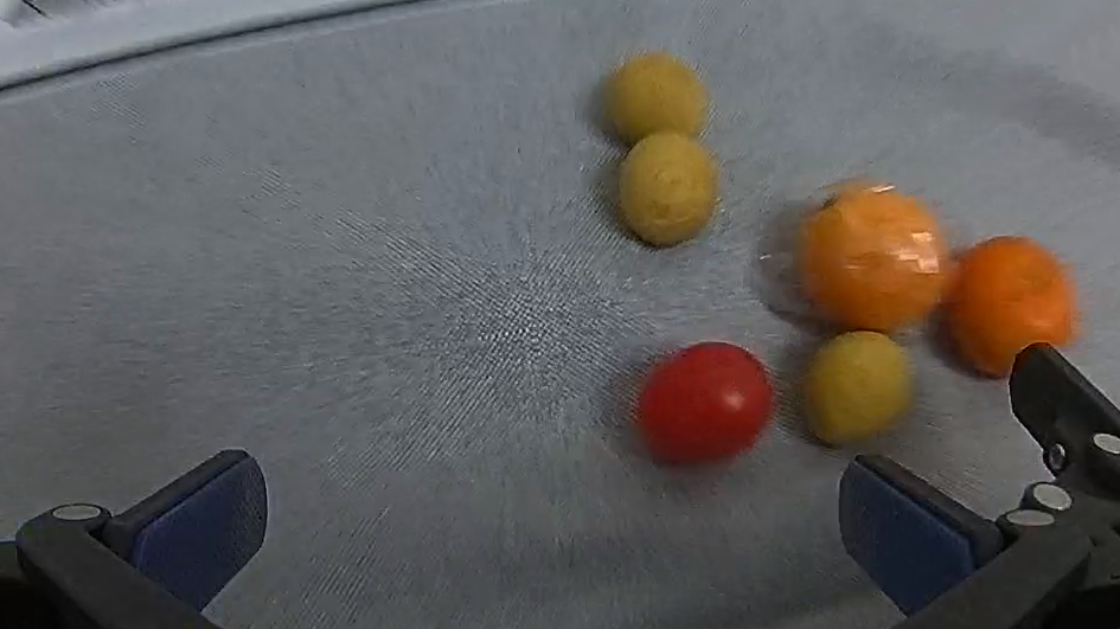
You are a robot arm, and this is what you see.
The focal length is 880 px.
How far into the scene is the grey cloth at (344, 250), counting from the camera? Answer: 22.4 cm
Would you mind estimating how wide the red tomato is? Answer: 3.1 cm
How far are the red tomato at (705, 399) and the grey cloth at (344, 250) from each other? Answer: 9.9 cm
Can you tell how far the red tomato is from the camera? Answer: 19.1 cm
